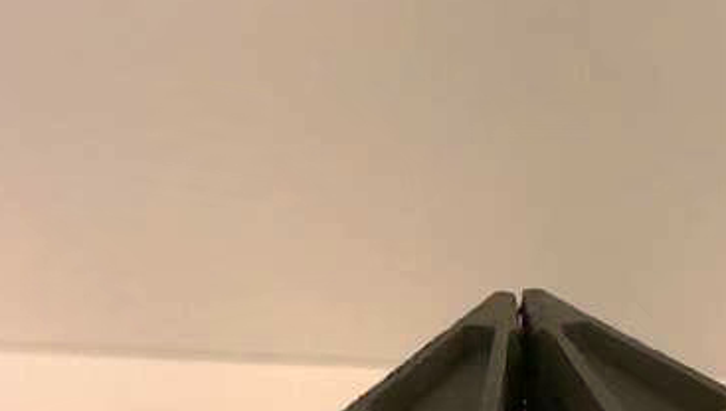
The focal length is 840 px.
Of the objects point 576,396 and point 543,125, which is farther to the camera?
point 543,125

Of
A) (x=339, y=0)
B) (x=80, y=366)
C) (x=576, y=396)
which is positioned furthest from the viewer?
(x=80, y=366)

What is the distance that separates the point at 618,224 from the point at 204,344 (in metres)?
0.293

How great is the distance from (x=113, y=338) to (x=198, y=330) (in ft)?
0.206

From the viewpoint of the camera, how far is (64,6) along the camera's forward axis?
0.506 m

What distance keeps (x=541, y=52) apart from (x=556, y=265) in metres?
0.140

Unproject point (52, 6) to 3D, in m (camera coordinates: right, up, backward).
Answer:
(-0.177, 0.116, -0.507)

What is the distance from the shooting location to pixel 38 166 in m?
0.559

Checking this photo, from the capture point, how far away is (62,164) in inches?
21.85

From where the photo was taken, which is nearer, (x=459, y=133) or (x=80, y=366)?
(x=459, y=133)

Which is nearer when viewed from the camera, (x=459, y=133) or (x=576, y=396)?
(x=576, y=396)

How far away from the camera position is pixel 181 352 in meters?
0.606

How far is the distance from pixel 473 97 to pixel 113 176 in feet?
0.772

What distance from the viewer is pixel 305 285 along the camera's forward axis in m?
0.564

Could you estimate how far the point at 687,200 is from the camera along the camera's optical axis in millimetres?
481

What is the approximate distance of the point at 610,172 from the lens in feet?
1.578

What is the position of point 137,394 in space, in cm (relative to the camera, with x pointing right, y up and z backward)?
(-14.8, -12.6, -58.9)

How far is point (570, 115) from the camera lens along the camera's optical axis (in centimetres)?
47.0

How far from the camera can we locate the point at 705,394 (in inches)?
3.53

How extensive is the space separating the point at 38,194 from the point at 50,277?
0.202 feet

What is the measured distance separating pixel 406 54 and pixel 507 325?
368 mm

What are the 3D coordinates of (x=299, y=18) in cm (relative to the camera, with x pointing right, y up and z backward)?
(-3.4, 10.5, -47.8)

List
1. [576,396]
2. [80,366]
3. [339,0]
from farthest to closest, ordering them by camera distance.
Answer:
1. [80,366]
2. [339,0]
3. [576,396]
